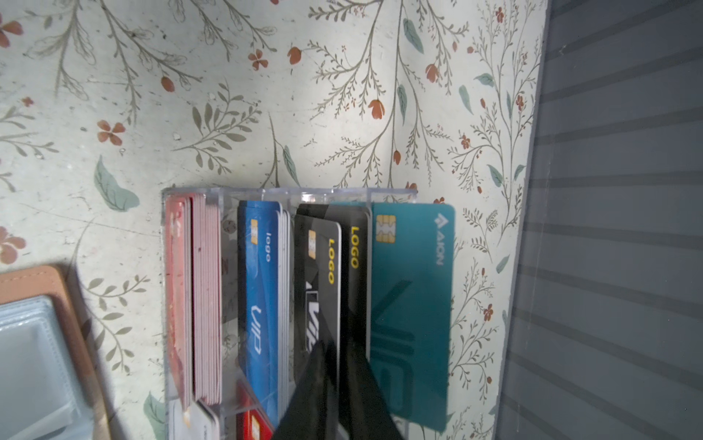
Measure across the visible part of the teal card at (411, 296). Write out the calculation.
Physical span ≈ 8.6 cm
Edge pixels: (410, 420), (413, 204)
Span in pixels = √((413 − 410)² + (420 − 204)²) = 216 px
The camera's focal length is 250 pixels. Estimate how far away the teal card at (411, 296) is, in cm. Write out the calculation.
Distance = focal length × physical span ÷ span in pixels = 250 × 8.6 ÷ 216 = 10.0 cm
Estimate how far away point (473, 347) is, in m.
0.282
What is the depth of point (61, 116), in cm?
12.3
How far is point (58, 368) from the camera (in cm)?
11.9
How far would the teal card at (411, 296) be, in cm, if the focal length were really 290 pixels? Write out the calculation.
Distance = focal length × physical span ÷ span in pixels = 290 × 8.6 ÷ 216 = 11.5 cm
